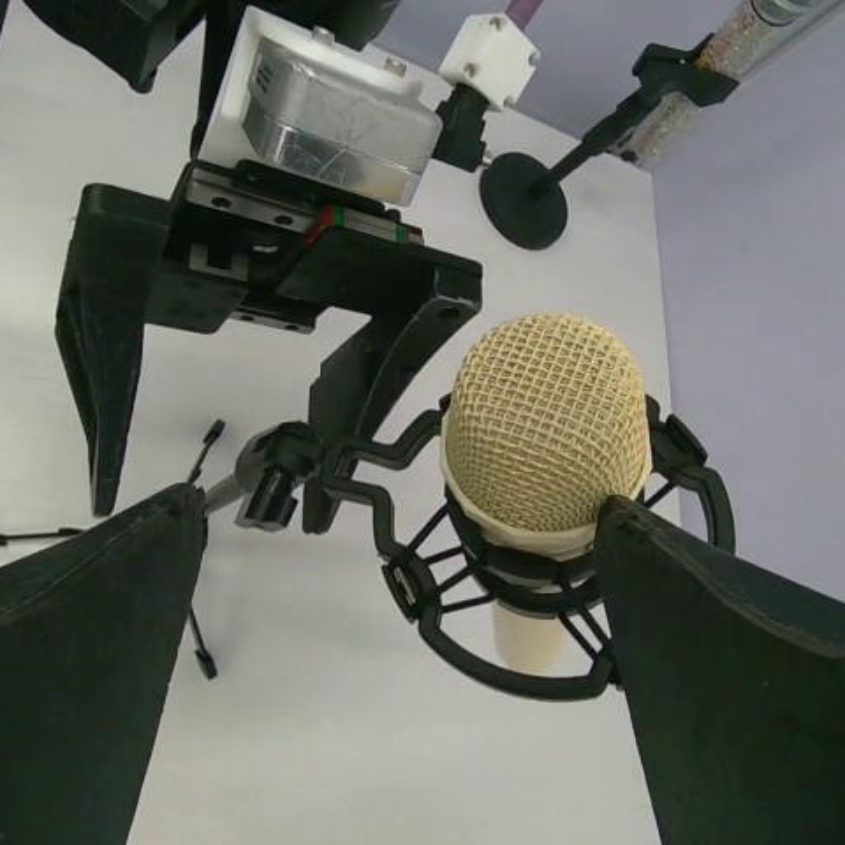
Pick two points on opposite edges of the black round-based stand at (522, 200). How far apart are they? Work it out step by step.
Actual size ~ 10.6 cm
Opposite edges: (495, 159), (552, 244)
Apparent size = sqrt((552 - 495)**2 + (244 - 159)**2) = 102 px
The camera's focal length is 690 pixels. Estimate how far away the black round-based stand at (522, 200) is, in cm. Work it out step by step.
Depth = focal length * actual size / apparent size = 690 * 10.6 / 102 = 71.7 cm
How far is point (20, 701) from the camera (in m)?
0.081
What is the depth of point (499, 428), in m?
0.148
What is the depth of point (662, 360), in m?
0.791
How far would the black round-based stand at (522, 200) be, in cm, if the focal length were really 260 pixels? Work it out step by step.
Depth = focal length * actual size / apparent size = 260 * 10.6 / 102 = 27.0 cm
